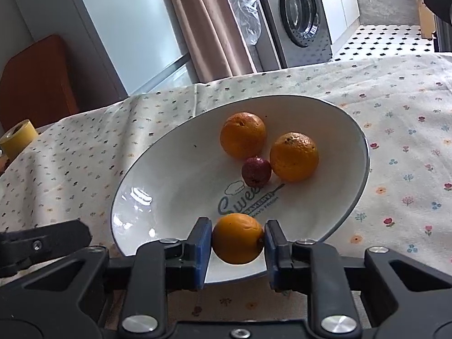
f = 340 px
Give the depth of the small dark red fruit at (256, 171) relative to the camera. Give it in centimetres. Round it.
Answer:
27 cm
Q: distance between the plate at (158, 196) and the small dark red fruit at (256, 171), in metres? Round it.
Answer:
0.09 m
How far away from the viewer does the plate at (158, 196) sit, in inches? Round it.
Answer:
12 in
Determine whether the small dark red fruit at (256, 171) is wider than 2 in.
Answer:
no
